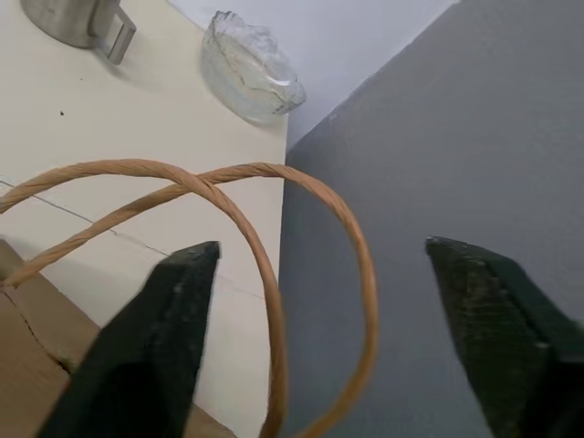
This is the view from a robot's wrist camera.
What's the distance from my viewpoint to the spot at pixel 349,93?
68cm
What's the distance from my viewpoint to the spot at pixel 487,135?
40cm
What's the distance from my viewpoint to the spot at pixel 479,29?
49cm
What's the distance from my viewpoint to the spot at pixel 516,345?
7cm
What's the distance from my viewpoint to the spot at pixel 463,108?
45cm
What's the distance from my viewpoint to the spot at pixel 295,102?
65cm
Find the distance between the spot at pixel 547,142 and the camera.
35cm
